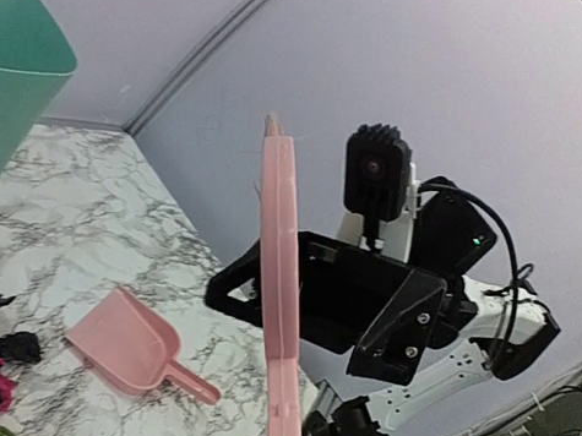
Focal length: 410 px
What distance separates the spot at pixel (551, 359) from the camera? 68.5 centimetres or so.
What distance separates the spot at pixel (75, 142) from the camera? 69.1 centimetres or so.
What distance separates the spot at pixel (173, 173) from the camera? 91.5 centimetres or so.
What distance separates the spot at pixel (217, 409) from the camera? 54.3 centimetres or so.
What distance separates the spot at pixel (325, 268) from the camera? 26.4 centimetres or so.
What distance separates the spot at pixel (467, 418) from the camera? 74.3 centimetres or so.
